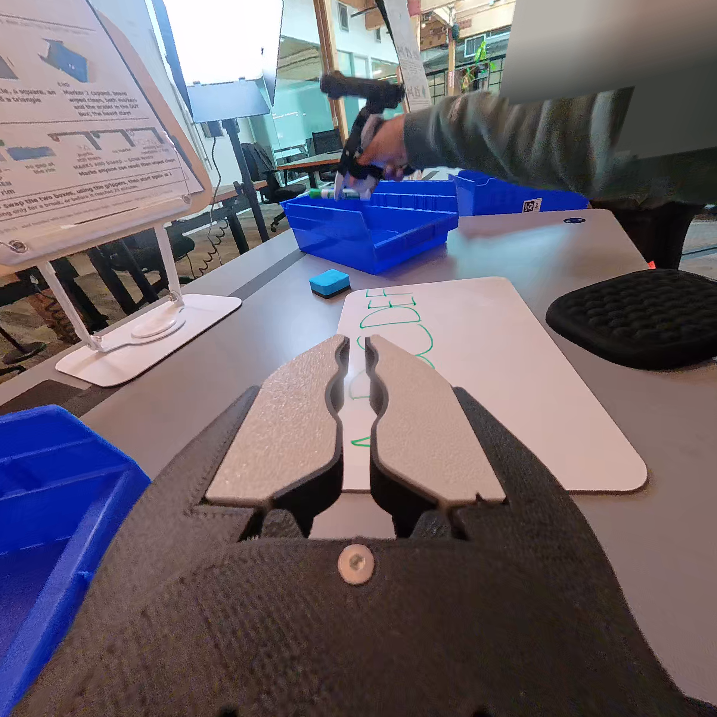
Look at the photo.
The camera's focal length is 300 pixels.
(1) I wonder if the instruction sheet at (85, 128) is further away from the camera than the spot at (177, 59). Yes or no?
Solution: no
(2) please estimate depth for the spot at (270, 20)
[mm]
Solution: approximately 564 millimetres
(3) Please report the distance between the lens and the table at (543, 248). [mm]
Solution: approximately 488 millimetres
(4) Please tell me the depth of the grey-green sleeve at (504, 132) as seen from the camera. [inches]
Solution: approximately 14.0 inches
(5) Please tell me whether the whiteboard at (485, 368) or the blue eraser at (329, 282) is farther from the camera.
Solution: the blue eraser
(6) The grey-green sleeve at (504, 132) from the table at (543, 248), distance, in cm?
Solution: approximately 20.4 centimetres
